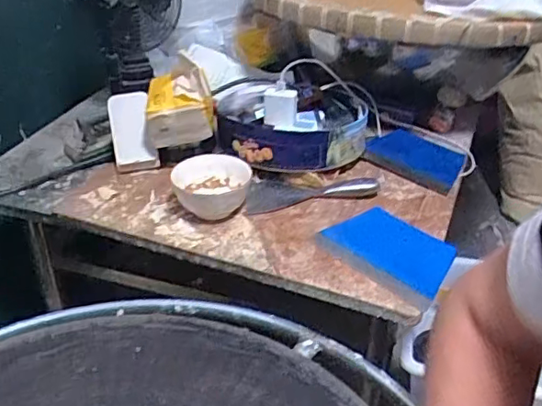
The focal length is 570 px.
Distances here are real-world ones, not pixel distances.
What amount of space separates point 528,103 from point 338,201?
0.97 m

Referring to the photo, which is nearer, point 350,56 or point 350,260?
point 350,260

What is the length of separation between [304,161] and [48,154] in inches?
19.62

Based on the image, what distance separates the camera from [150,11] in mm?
1135

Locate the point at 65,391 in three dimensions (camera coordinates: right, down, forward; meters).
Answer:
(-0.207, 0.190, 0.575)

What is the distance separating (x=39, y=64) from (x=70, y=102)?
4.86 inches

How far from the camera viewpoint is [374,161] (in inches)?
38.37

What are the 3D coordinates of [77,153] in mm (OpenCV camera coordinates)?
(-349, -89, 1029)

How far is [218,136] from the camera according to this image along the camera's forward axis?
919 millimetres

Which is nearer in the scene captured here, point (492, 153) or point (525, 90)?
point (525, 90)

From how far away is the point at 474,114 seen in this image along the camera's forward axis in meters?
1.08

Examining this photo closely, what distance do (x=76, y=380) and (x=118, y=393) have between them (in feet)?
0.16

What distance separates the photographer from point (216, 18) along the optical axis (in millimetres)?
1235

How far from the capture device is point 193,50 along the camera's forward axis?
1229 mm

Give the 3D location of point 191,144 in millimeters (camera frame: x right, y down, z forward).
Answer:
(-129, -95, 927)

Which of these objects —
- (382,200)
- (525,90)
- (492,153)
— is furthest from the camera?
(492,153)

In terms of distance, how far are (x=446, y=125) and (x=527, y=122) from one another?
68.5 cm

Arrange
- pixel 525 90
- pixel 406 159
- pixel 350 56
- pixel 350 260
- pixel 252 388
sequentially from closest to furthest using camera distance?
pixel 252 388, pixel 350 260, pixel 406 159, pixel 350 56, pixel 525 90

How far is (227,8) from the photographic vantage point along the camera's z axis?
1.24 m

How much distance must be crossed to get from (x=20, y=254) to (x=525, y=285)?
1.07m

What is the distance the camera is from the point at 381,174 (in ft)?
3.06

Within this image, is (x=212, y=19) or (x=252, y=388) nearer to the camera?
(x=252, y=388)

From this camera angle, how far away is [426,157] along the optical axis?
0.99 metres
